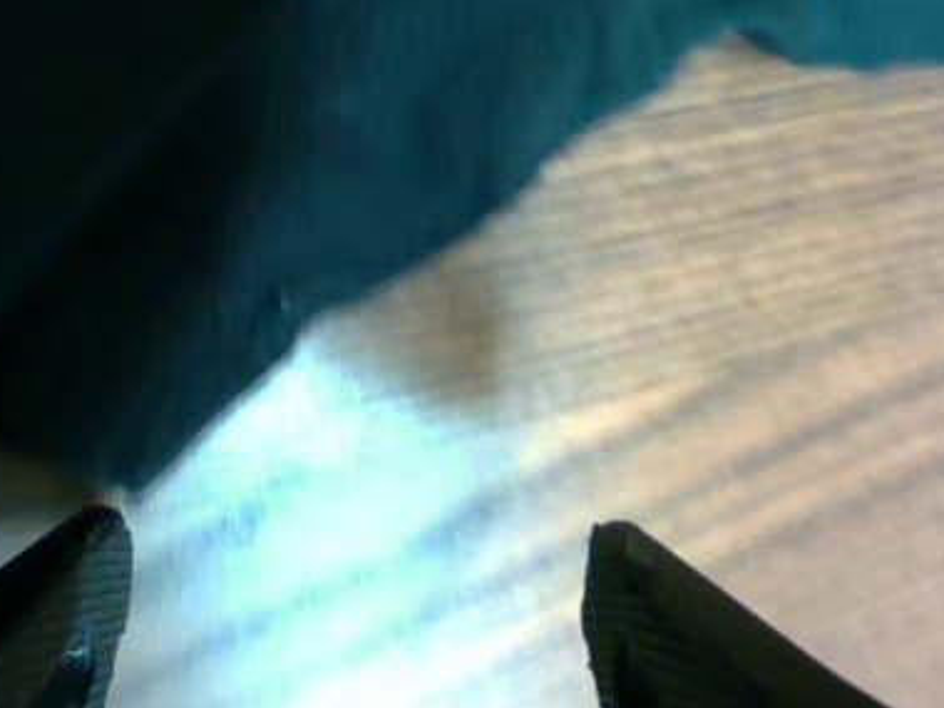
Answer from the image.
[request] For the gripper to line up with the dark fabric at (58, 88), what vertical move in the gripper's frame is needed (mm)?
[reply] 52 mm up.
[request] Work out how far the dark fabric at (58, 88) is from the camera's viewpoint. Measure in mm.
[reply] 81 mm.
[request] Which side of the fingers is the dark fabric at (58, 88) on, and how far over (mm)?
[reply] 30 mm left.
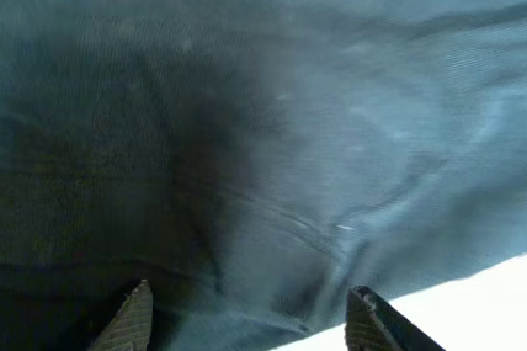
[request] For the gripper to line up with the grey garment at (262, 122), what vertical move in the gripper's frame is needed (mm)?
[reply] 30 mm up.
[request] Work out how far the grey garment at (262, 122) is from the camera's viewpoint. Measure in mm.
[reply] 118 mm.
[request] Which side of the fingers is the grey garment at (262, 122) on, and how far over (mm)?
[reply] 4 mm right.
